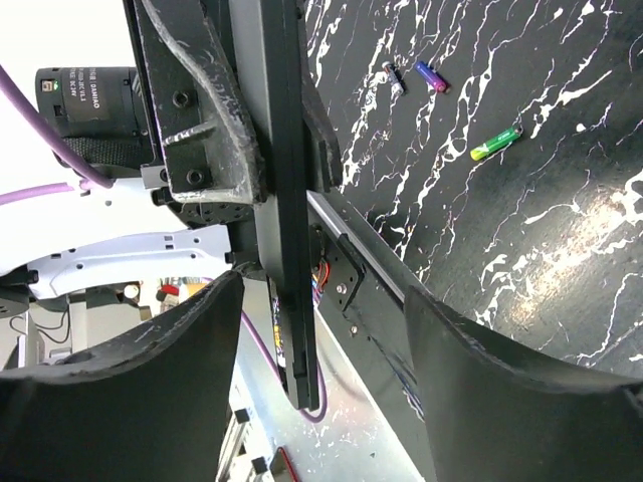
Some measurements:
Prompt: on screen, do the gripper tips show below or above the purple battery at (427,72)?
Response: In the photo, the gripper tips are below the purple battery at (427,72).

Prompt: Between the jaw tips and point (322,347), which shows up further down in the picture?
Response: Point (322,347) is further down in the picture.

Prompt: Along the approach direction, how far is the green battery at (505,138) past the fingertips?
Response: 19.4cm or so.

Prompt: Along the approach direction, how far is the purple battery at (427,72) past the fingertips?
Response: 29.8cm or so.

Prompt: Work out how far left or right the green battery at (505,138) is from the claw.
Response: Maybe 15.1cm right.

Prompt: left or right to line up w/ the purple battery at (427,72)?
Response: For the purple battery at (427,72), it's right.

